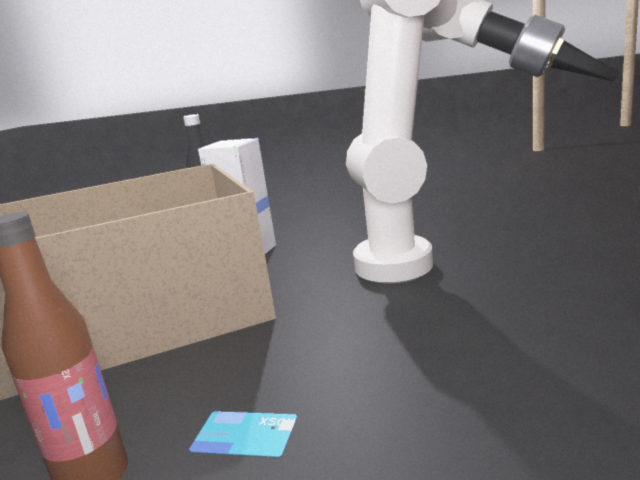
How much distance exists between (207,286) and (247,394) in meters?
0.158

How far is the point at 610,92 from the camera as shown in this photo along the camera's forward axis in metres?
2.303

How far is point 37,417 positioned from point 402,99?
1.743 feet

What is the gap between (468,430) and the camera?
0.445 meters

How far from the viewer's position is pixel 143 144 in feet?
9.036

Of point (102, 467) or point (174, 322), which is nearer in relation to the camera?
point (102, 467)

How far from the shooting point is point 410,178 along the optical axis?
0.702 meters

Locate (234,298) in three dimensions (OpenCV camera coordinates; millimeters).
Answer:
(-106, 73, 657)

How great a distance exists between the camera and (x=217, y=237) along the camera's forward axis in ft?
2.063

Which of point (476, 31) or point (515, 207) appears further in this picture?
point (515, 207)

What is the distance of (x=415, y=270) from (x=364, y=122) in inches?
8.47

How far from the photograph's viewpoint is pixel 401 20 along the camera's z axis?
2.141ft

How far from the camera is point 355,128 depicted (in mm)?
2279

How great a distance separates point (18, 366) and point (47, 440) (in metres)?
0.066

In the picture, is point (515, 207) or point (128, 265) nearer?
point (128, 265)

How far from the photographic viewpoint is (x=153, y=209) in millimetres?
842

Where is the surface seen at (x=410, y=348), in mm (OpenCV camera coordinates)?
(99, 118, 576)
